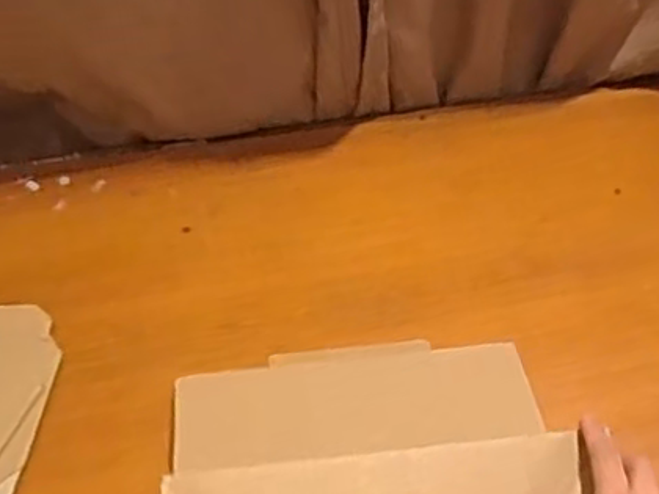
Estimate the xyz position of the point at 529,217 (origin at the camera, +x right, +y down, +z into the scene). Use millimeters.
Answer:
(188, -28, 812)

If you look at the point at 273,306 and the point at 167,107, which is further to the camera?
the point at 167,107

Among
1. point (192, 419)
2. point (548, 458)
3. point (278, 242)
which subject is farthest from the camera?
point (278, 242)

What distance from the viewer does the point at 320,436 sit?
0.665 metres

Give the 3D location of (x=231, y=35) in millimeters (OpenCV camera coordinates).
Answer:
(-82, -185, 785)

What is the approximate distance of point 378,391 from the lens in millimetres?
688

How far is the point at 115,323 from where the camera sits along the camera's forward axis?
2.471 ft

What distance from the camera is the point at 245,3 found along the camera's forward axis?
0.761 metres

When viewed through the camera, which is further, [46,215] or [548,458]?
[46,215]

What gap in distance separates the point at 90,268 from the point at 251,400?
21.0cm

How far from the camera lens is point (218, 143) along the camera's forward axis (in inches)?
36.01

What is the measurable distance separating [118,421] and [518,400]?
30.0cm

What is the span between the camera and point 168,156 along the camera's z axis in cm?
90.0

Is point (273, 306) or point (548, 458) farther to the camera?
point (273, 306)

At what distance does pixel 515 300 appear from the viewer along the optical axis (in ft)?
2.454

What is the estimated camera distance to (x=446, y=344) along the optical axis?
0.728 m

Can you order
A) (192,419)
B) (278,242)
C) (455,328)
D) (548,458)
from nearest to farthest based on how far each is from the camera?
(548,458) < (192,419) < (455,328) < (278,242)

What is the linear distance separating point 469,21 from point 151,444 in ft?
1.582

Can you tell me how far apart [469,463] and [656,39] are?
1.850 feet

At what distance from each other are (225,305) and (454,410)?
0.215 metres

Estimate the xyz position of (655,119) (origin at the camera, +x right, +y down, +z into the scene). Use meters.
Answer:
(0.342, -0.133, 0.889)

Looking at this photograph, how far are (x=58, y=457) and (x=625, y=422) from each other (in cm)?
42.1

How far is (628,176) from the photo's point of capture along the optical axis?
83.6 centimetres
